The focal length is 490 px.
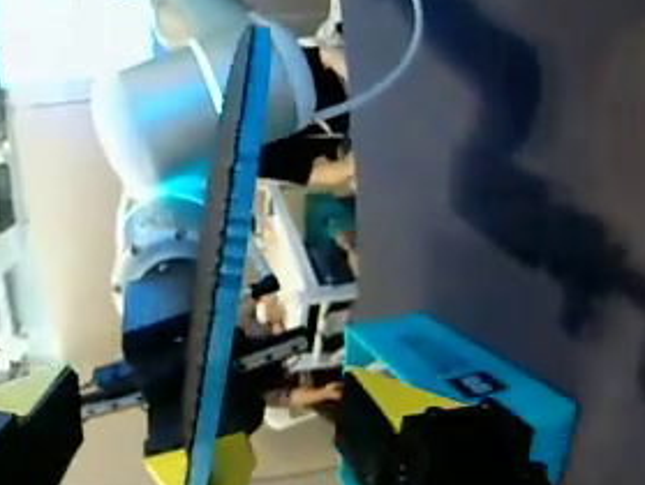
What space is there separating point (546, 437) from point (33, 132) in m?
2.33

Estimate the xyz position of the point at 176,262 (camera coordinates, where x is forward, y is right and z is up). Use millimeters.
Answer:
(326, -99, -14)

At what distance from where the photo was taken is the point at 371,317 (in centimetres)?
101.3

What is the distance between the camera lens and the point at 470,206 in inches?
25.43

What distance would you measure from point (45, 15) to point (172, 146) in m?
1.61

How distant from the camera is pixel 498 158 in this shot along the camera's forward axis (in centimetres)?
57.4

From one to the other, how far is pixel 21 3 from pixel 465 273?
1.75 metres

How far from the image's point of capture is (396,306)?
2.930ft

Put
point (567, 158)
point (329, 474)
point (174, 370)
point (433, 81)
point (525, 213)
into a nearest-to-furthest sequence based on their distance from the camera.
point (174, 370) < point (567, 158) < point (525, 213) < point (433, 81) < point (329, 474)

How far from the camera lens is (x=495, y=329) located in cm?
60.7

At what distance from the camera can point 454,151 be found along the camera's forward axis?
666 mm

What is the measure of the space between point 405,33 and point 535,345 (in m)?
0.51

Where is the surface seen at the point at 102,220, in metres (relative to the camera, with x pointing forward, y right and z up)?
(2.249, -1.081, 0.097)

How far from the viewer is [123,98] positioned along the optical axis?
0.35 m

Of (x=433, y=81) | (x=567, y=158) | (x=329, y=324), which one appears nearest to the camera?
(x=567, y=158)

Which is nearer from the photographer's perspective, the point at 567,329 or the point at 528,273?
the point at 567,329

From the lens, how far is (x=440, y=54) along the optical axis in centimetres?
65.4

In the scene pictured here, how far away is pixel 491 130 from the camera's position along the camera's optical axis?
22.75 inches

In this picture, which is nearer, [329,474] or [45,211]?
[45,211]

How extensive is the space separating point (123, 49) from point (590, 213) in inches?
68.11

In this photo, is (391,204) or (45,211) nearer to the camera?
(391,204)

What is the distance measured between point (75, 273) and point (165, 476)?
2.45 meters

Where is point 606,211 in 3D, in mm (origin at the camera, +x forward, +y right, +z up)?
(414, 277, 21)
